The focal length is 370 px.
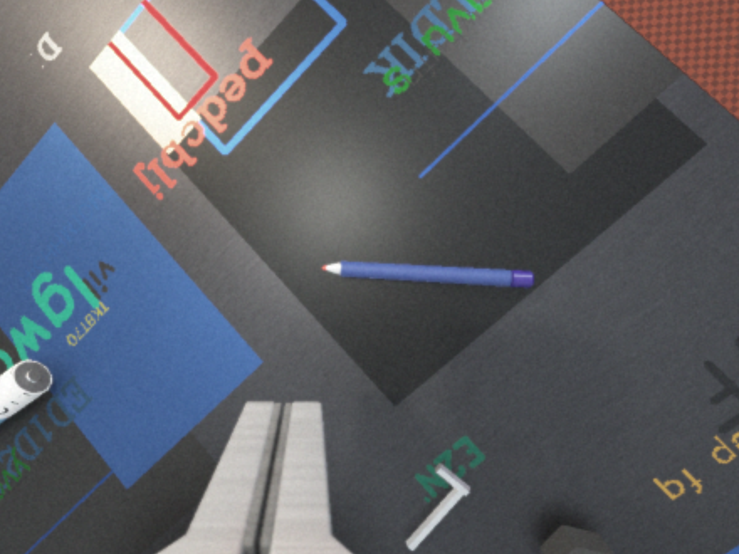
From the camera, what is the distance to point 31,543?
196 millimetres

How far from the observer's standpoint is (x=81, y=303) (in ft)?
0.624

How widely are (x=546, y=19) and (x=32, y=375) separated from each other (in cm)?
31.0

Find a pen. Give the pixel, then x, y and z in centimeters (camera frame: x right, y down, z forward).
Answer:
(434, 274), at (2.6, -0.1, 17.3)

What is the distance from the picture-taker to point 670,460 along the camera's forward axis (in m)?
0.178

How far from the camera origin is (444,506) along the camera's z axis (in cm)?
17.9

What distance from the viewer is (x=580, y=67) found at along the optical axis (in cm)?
17.5

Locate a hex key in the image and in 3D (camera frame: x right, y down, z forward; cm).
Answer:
(442,507), at (3.1, 10.7, 17.9)

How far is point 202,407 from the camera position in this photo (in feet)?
0.617

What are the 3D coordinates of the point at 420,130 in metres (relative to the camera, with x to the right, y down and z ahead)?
(0.021, -0.069, 0.179)

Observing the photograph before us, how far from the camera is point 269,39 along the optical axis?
18.1cm

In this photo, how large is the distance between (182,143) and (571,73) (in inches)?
7.35

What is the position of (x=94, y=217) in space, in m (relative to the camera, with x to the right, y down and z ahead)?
(-0.155, -0.033, 0.188)

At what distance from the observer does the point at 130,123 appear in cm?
18.6
